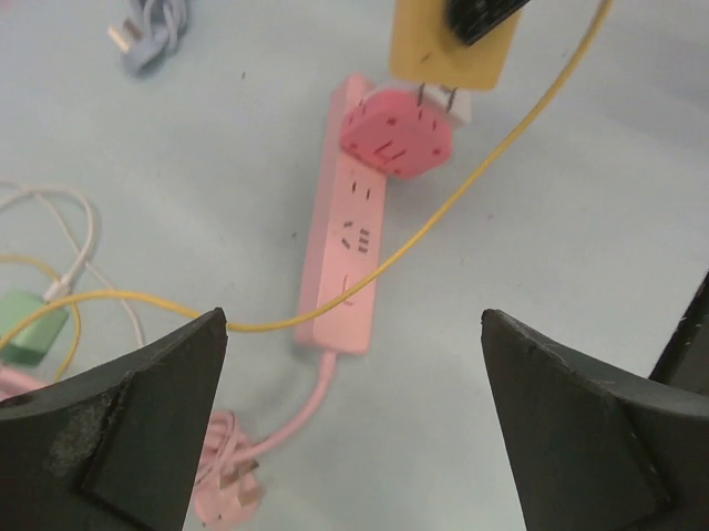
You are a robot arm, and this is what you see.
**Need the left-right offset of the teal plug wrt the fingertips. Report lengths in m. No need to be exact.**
left 0.23 m

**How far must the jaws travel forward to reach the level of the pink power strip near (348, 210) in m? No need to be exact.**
~0.13 m

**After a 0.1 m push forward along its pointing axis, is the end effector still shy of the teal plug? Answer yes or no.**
no

